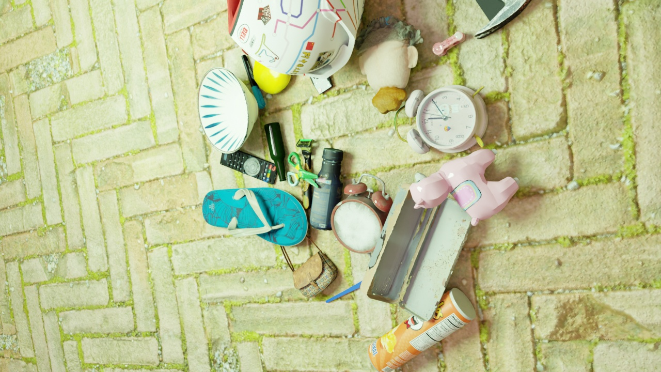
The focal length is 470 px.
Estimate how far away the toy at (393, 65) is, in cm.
83.4
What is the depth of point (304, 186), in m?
0.96
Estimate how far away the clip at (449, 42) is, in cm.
81.5
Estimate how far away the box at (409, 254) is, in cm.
82.5
